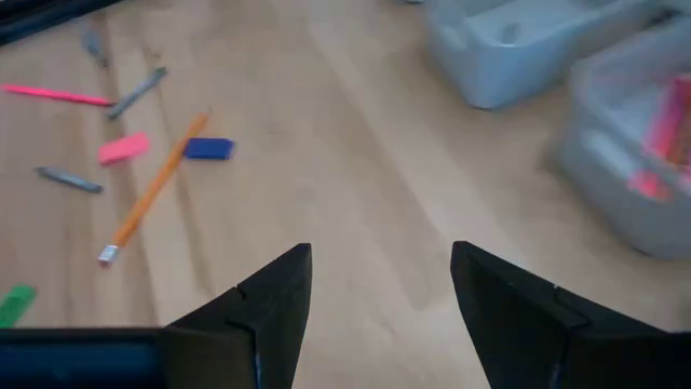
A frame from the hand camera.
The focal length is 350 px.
### How far does the surface at (525, 83) lie from the point of view of this shot? Reply in plain English.
The depth at the surface at (525, 83) is 30.9 cm.

### Estimate depth: the surface at (393, 61). Reply in plain English.
Measured from the camera, the surface at (393, 61) is 37.9 cm away.

### Give the 3D distance separating the surface at (479, 52) and the surface at (466, 62). Reply in plain English.
The vector from the surface at (479, 52) to the surface at (466, 62) has a length of 2.5 cm.

### I want to know how far the surface at (285, 109) is from the camera. Reply in plain English.
Relative to the camera, the surface at (285, 109) sits at a depth of 36.5 cm.

### How distant is the surface at (519, 138) from the surface at (554, 225)? Reply in plain English.
The actual distance between the surface at (554, 225) and the surface at (519, 138) is close to 8.5 cm.

